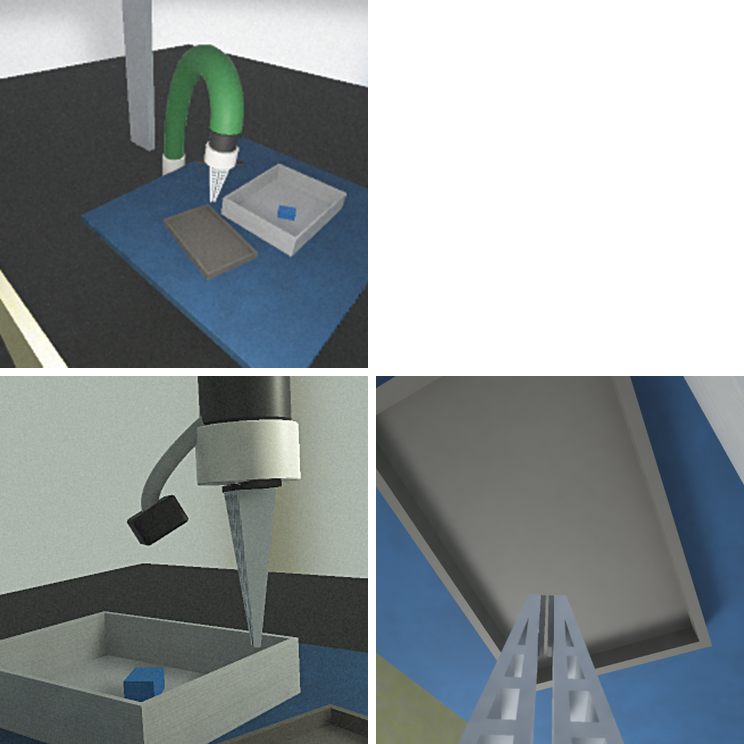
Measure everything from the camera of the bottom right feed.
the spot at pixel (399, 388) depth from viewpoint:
7 inches
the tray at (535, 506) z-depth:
9 inches
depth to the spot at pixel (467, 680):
12 inches
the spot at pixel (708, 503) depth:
8 inches
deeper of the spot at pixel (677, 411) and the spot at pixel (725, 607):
the spot at pixel (725, 607)
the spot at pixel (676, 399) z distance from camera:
7 inches
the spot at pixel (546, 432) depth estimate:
8 inches
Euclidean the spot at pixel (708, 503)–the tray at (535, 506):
5 inches
